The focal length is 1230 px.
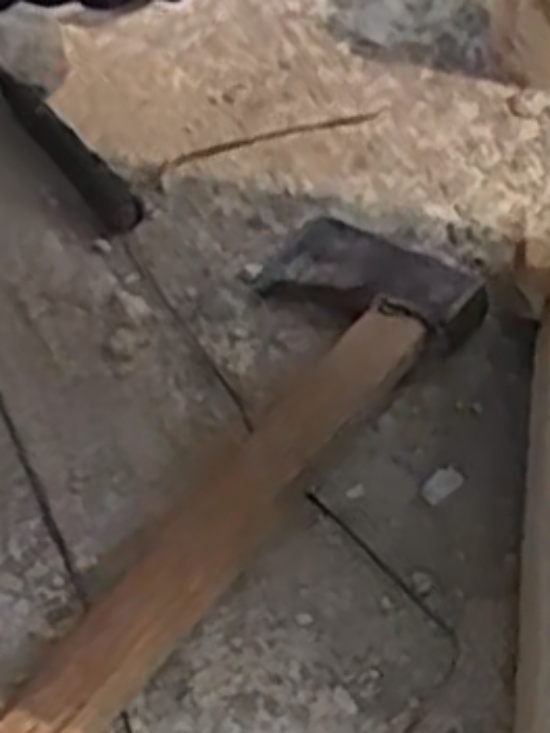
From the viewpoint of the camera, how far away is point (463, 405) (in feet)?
1.913

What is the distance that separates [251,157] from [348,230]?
0.082 meters

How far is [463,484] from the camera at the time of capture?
55.2 centimetres

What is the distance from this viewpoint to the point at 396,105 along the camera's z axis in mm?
688

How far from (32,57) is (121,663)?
1.269 ft

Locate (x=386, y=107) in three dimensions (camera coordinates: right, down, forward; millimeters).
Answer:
(60, -135, 686)

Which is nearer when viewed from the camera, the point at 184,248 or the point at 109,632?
the point at 109,632

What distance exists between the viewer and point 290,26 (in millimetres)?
727

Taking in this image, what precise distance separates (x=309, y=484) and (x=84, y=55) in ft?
1.003

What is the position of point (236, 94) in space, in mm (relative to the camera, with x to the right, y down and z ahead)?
(-21, -145, 705)

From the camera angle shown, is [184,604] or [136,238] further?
[136,238]

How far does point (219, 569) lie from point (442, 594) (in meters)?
0.096

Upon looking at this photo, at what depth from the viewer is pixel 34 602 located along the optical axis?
0.515 metres

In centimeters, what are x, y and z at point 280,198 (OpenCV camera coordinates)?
(0.3, -8.4, 65.5)

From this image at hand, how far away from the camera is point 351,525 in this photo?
0.540 m

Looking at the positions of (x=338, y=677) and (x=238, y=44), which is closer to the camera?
(x=338, y=677)

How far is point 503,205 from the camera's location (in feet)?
2.110

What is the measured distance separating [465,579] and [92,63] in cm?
37.2

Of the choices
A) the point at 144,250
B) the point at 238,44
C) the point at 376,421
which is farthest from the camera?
the point at 238,44

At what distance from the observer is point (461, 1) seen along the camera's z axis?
0.734m

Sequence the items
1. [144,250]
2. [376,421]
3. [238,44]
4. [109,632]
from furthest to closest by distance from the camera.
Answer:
[238,44] > [144,250] > [376,421] > [109,632]

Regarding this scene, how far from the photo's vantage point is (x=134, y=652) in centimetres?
47.0

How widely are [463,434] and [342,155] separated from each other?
0.177 m
